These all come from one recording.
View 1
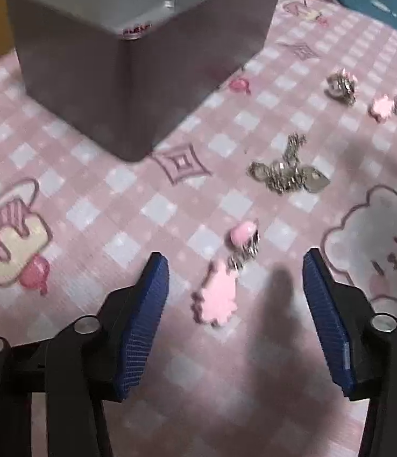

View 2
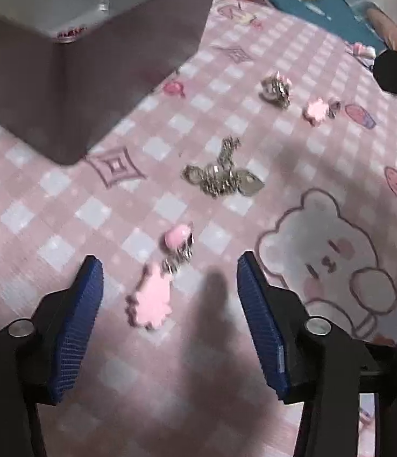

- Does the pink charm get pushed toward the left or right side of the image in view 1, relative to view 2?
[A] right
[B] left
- A
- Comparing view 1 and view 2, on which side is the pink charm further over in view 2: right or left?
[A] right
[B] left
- B
